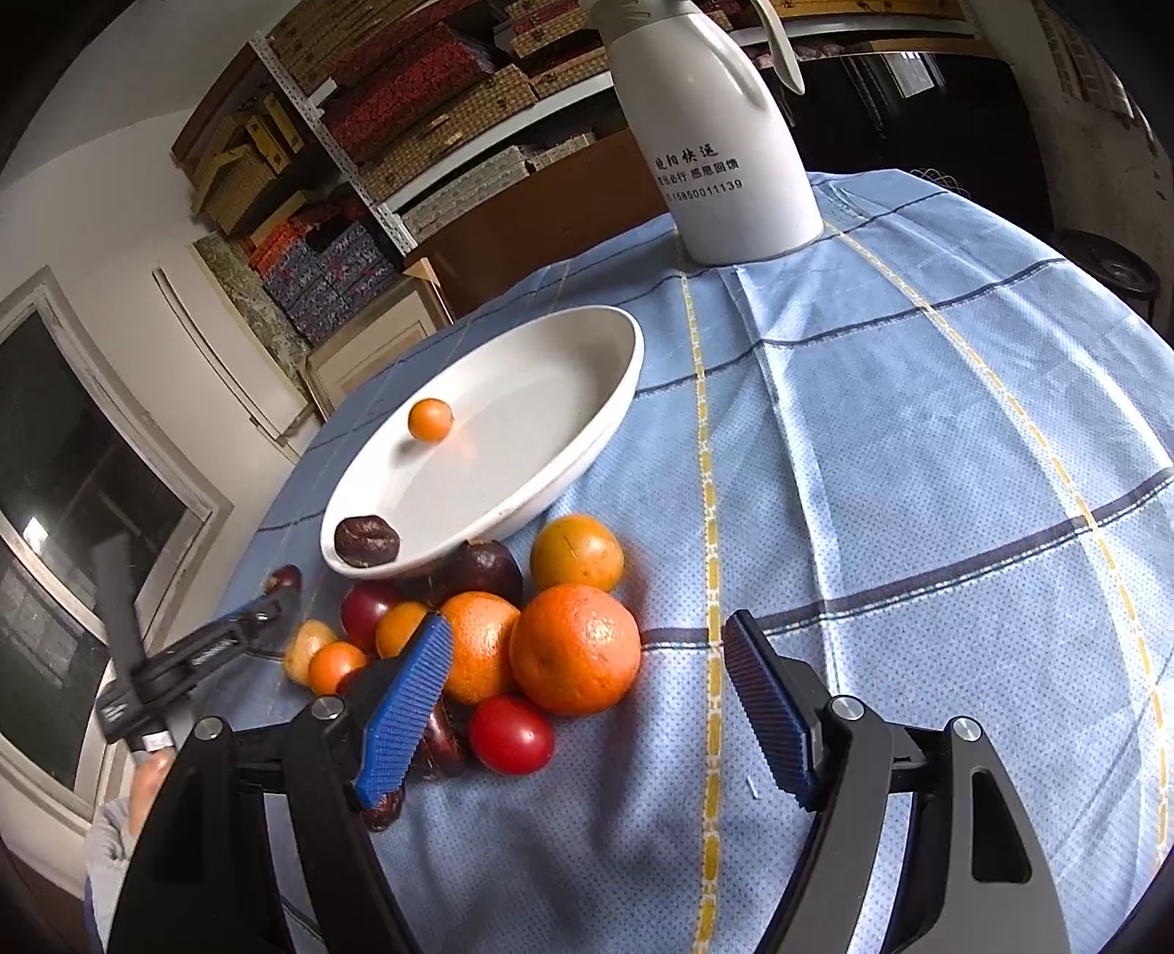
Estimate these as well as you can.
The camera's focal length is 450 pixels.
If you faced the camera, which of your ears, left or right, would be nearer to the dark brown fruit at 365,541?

Right

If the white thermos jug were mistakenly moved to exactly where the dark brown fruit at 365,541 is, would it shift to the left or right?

Left

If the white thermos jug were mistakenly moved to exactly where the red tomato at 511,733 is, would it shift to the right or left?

Left

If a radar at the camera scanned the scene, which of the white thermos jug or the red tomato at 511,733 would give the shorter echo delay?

The red tomato

